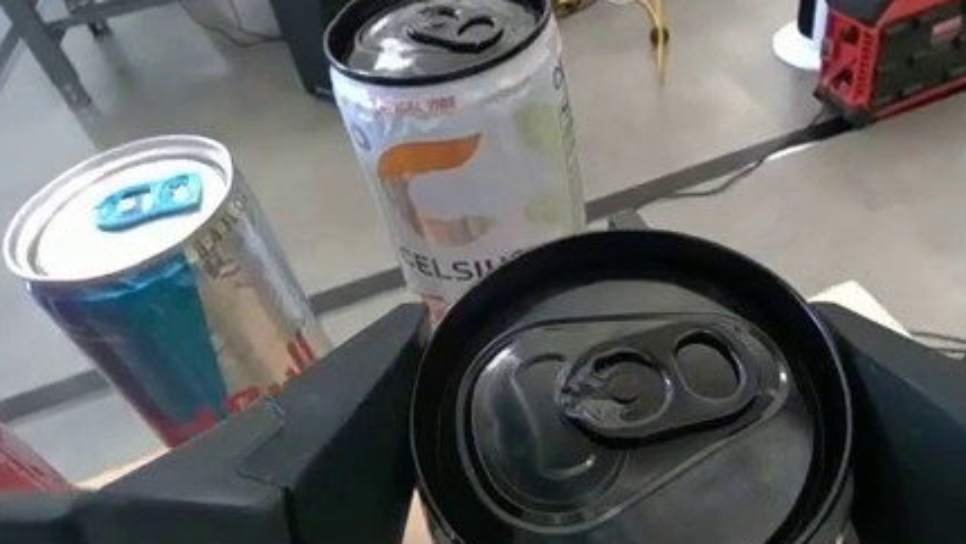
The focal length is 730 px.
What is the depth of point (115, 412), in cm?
145.7
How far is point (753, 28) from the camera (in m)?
2.33
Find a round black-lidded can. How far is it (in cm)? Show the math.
Position in the image: (632, 403)
Opposite edges: (412, 428), (850, 428)
Apparent size = 850 - 412 = 438 px
Real size: about 5.3 cm
Distance = focal length * real size / apparent size = 730 * 5.3 / 438 = 8.8 cm
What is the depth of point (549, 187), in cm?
18.4
